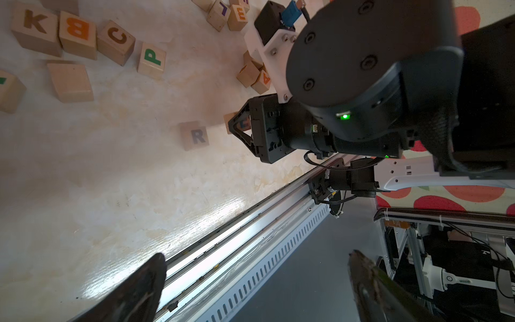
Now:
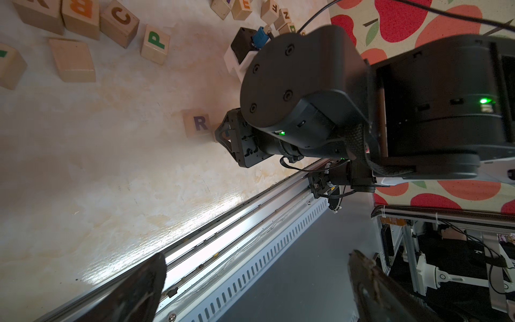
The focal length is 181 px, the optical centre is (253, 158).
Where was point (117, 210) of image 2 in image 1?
[117, 226]
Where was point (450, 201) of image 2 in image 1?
[454, 203]
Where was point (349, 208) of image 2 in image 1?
[352, 212]
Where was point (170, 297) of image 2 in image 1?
[171, 311]
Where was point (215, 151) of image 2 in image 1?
[214, 162]
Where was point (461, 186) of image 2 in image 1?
[464, 188]
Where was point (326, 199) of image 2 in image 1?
[326, 205]
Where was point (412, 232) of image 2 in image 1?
[417, 233]
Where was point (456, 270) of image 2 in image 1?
[463, 271]
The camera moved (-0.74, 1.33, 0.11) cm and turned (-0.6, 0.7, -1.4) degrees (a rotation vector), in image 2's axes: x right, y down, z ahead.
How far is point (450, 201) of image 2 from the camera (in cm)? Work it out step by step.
Same point in image 1: (454, 203)
Lens distortion: small
Without the rotation = (454, 203) rotated by (0.6, -0.7, 1.4) degrees = (447, 205)
Parallax in y = 205 - 201 = 4 px, too small to triangulate
Depth by eye ≈ 58.2 cm
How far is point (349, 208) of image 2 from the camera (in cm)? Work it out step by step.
Same point in image 1: (352, 212)
Lens distortion: small
Without the rotation = (352, 212) rotated by (0.6, -0.7, 1.4) degrees = (348, 212)
Parallax in y = 212 - 208 = 4 px, too small to triangulate
Depth by eye ≈ 61.6 cm
